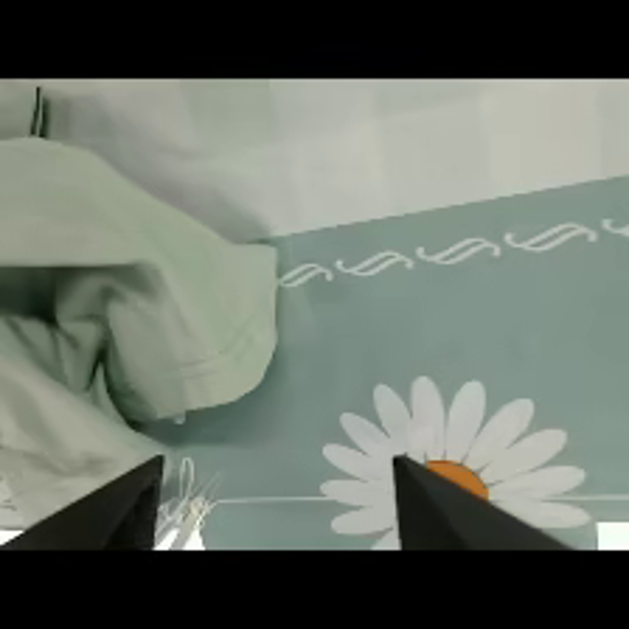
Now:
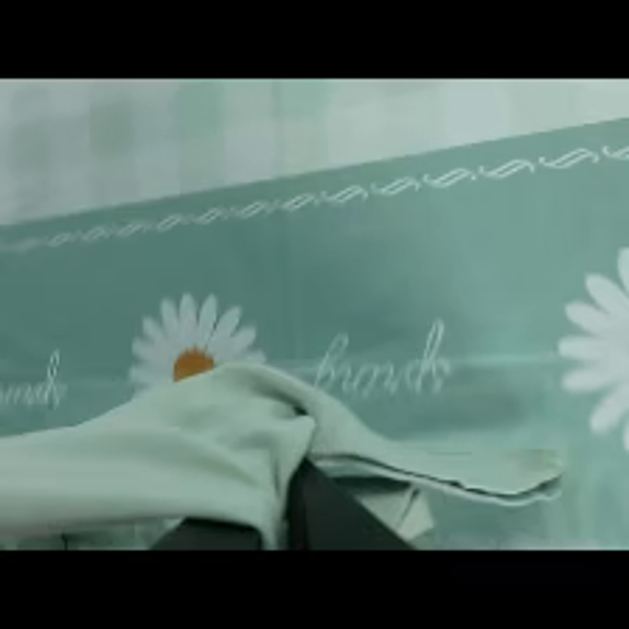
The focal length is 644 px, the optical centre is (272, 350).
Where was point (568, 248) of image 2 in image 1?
[348, 380]
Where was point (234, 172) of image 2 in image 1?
out of view
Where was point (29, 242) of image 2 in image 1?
out of view
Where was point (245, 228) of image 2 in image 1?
out of view
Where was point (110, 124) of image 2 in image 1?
out of view
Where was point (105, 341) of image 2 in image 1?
out of view
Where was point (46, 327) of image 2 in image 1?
out of view
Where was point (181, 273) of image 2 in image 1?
out of view
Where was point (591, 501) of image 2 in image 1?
out of view
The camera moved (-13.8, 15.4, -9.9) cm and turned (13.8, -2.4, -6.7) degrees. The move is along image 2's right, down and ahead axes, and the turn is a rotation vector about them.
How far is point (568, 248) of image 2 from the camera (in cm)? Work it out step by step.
Match in image 1: (348, 380)
Lens distortion: small
Corrected for the turn = (348, 380) rotated by (-13.8, 2.4, 6.7) degrees = (366, 552)
Disparity in y = 552 - 248 = 304 px
Pixels from centre = 552 - 350 = 202 px
Depth = (focal length * move down - pixels from centre * move ahead) / disparity = (644 * 15.4 - 202 * (-9.9)) / 304 = (9917.6 - (-1999.8)) / 304 = 11917.4 / 304 = 39.2 cm
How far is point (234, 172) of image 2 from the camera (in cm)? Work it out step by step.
Match in image 1: out of view, so can't triangulate
Depth: about 47.6 cm
